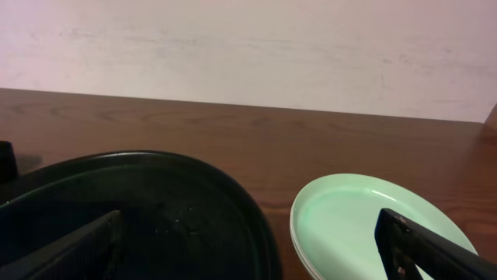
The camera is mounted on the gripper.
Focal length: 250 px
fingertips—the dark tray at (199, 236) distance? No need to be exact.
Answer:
21 centimetres
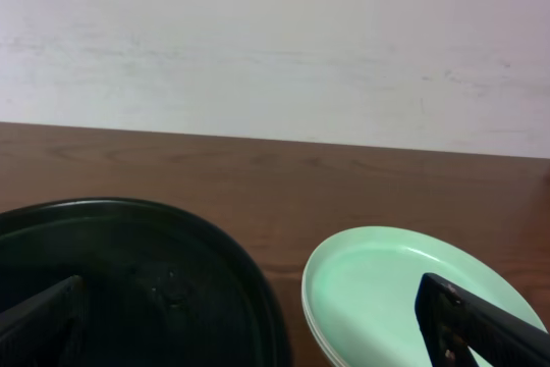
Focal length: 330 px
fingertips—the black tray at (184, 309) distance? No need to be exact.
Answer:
21 centimetres
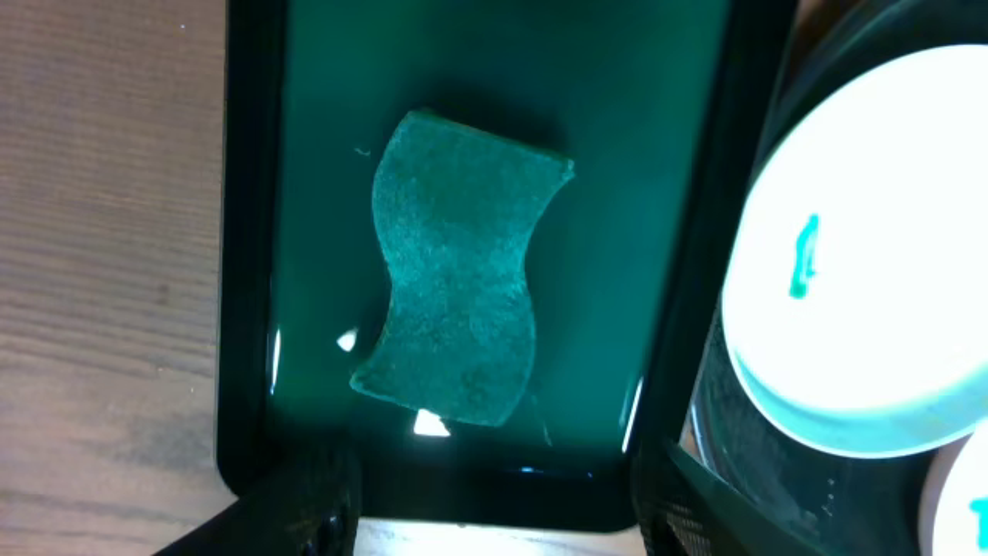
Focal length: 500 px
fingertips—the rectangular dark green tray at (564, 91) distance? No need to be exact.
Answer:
16 centimetres
